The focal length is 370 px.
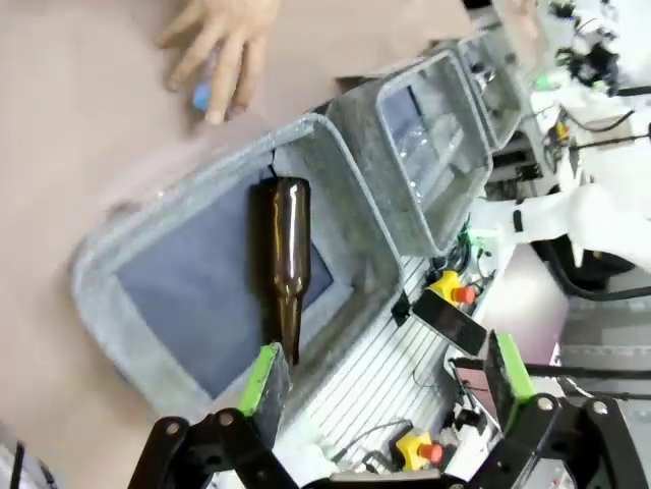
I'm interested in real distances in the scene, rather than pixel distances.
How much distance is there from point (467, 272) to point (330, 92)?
63.9 centimetres

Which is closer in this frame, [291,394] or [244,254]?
[291,394]

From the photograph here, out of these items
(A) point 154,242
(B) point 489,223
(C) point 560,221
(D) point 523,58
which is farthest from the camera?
(D) point 523,58

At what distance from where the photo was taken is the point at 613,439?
2.55 inches

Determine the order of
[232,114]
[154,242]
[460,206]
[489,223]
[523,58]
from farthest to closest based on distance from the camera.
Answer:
1. [523,58]
2. [489,223]
3. [460,206]
4. [232,114]
5. [154,242]

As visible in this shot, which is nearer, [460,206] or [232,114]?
[232,114]

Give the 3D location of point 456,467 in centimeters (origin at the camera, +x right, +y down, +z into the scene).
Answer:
(30.5, 50.6, 72.1)

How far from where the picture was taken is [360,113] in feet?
1.24

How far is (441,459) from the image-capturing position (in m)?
0.73

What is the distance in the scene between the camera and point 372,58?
1.758ft

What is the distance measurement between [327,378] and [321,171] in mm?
219

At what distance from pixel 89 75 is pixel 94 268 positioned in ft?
0.61

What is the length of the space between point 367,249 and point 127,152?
28.1 cm

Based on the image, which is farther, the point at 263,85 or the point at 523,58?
the point at 523,58

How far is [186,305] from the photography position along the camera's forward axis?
32.8cm

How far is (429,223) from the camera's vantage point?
52.6 centimetres

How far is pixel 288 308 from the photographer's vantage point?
0.36 metres

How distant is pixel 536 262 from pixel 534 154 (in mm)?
887

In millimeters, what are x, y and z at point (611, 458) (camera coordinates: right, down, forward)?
(69, 51, 59)

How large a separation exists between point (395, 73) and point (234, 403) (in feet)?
1.35

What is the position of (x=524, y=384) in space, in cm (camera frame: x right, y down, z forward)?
(6.0, 4.1, 9.5)

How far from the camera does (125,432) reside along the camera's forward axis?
11.16 inches

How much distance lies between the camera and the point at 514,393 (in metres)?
0.09
